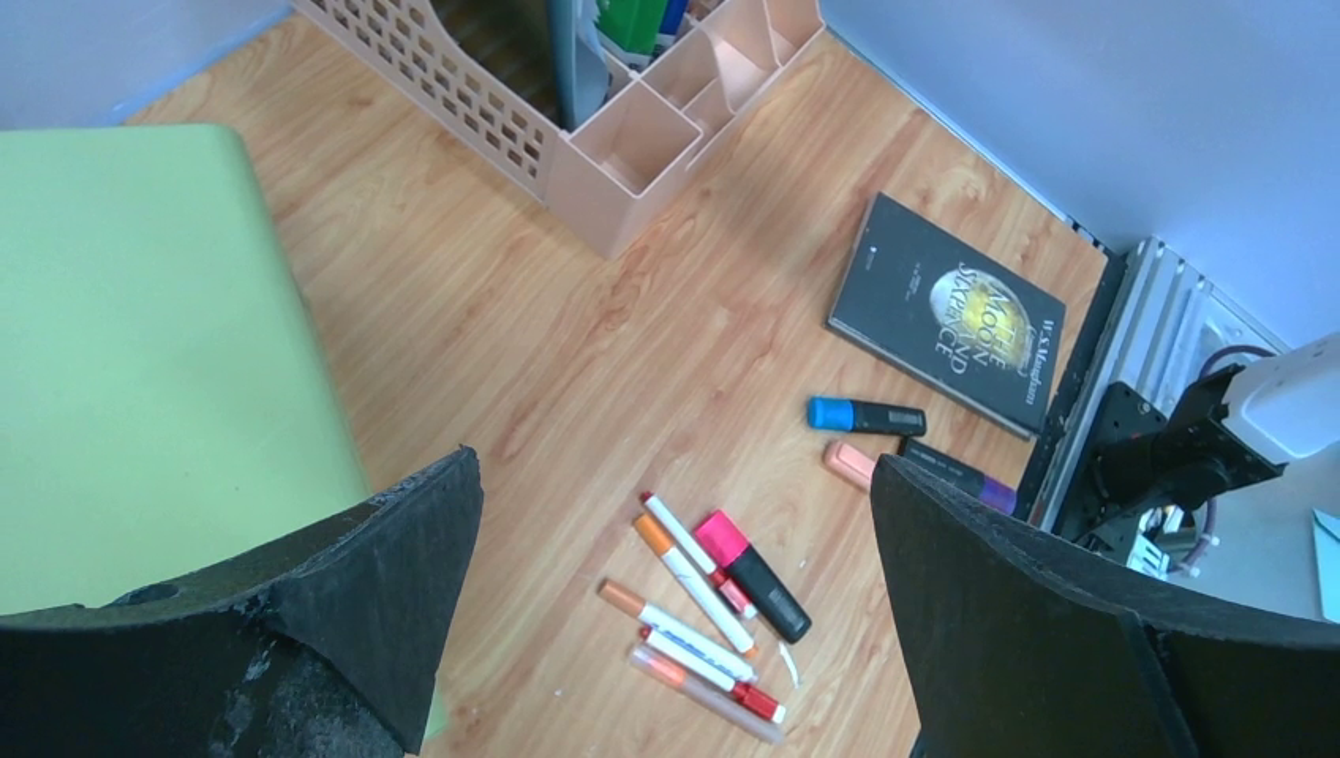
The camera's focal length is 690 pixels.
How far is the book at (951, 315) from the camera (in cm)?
64.5
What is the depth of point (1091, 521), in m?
0.596
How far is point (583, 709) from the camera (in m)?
0.432
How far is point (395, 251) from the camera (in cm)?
49.1
